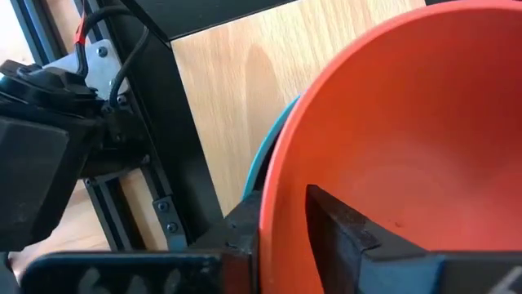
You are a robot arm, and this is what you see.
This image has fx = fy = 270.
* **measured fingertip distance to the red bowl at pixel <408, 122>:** 7 cm
